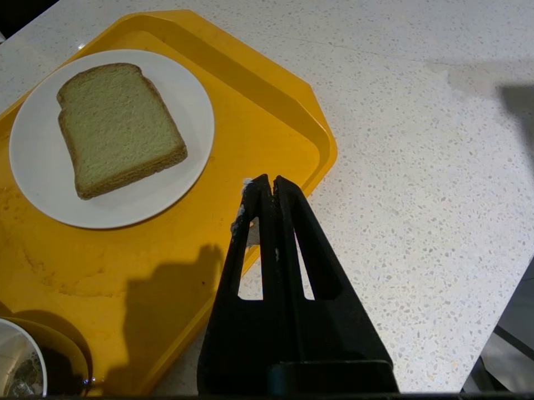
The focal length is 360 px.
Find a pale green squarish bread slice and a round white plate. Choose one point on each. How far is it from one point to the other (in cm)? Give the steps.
Pale green squarish bread slice: pixel (117, 125), depth ~ 36.1 cm
Round white plate: pixel (40, 163), depth ~ 36.7 cm
Gap across the image ~ 8.8 cm
Depth gap = 36.7 - 36.1 = 0.6 cm
Straight-line distance = sqrt(gap across the image**2 + depth gap**2) = sqrt(8.8**2 + 0.6**2) = 8.8 cm
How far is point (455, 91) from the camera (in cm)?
40.3
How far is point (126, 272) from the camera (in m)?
0.34
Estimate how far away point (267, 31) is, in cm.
43.8
